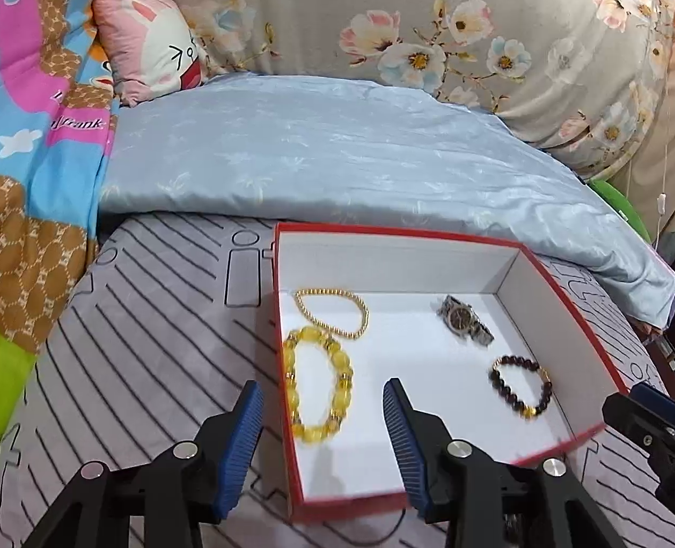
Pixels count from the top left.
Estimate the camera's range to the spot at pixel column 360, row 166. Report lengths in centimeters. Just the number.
42.1
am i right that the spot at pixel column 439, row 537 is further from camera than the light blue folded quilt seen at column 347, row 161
no
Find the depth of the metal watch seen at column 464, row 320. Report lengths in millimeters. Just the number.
259
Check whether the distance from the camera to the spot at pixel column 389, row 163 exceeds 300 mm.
yes
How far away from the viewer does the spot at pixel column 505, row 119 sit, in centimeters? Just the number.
100.4
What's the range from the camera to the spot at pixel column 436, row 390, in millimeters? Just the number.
216
